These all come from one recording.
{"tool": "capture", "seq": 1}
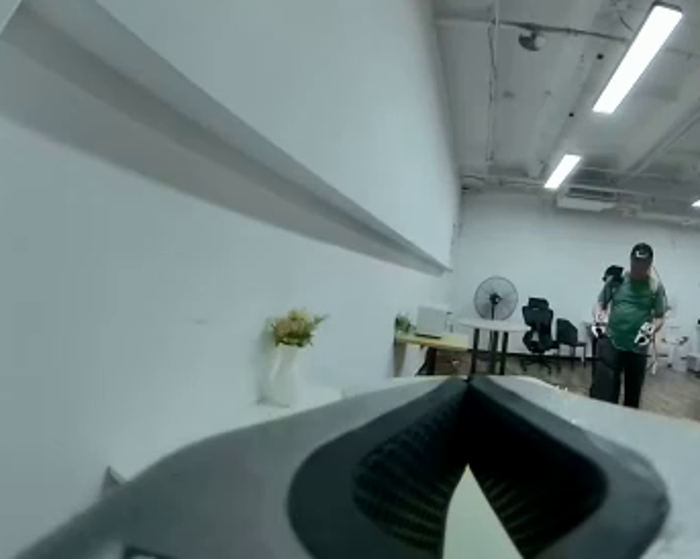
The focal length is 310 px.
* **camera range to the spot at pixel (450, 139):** 3.12 metres
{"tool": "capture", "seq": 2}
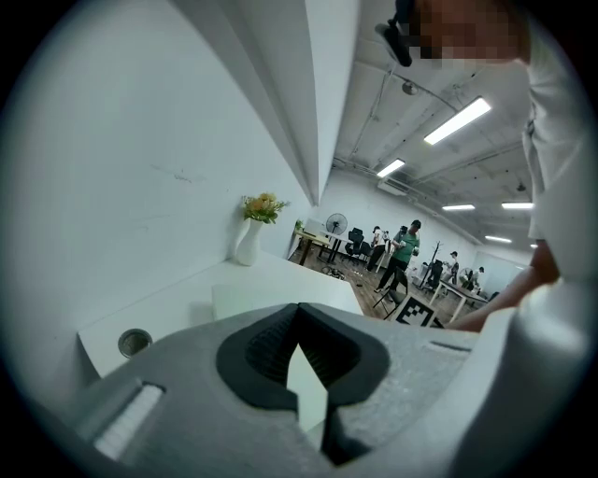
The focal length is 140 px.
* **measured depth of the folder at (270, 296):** 0.44 metres
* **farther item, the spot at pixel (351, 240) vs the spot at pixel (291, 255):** The spot at pixel (351, 240)
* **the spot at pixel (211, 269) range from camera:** 0.45 metres
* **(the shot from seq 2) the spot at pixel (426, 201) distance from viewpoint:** 3.98 metres
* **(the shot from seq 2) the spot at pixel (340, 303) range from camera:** 0.53 metres
